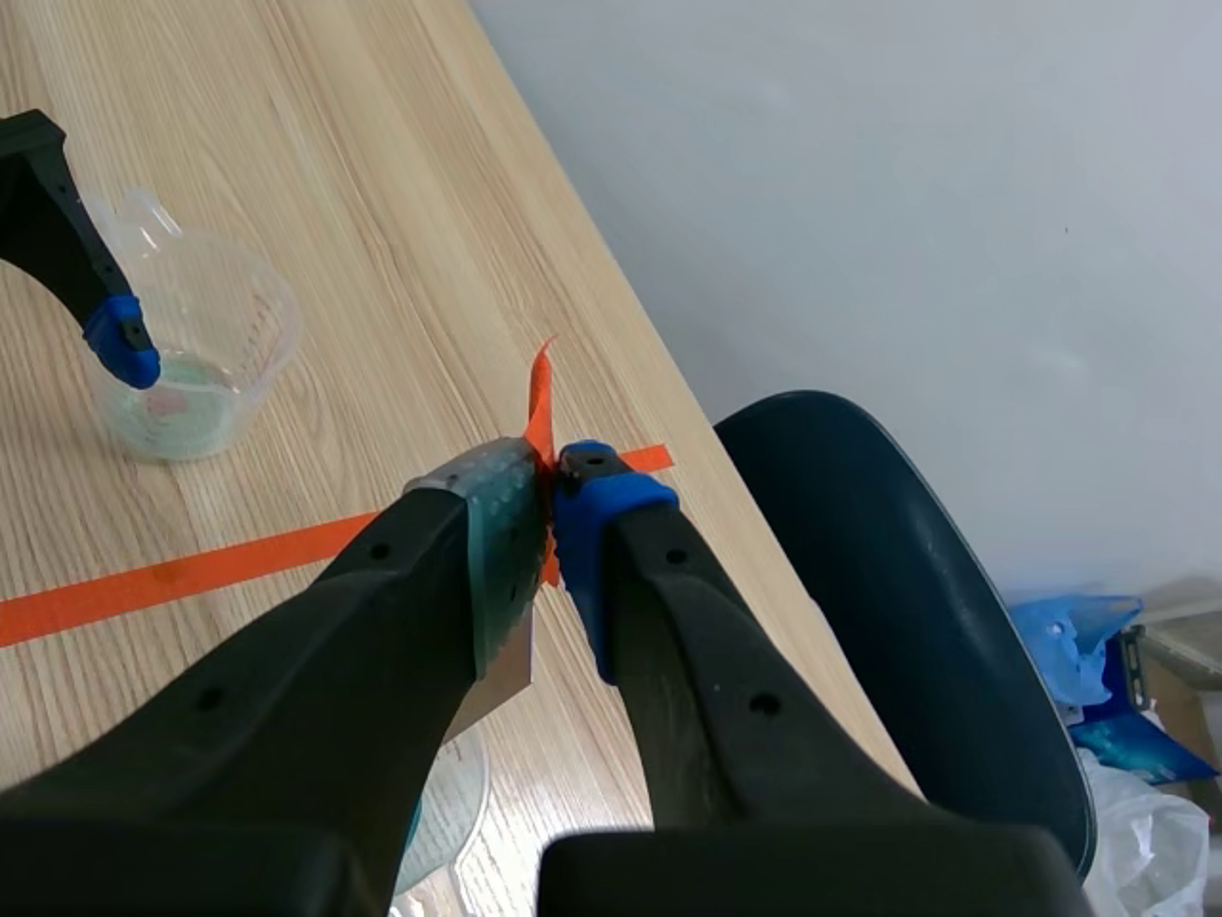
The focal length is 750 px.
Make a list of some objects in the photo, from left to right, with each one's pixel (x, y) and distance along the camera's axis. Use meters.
- clear plastic measuring cup: [220, 319]; 0.408 m
- dark plastic chair: [921, 625]; 0.581 m
- blue plastic bag: [1064, 637]; 1.710 m
- white plastic bag: [1152, 847]; 1.658 m
- brown cardboard box: [1179, 707]; 2.016 m

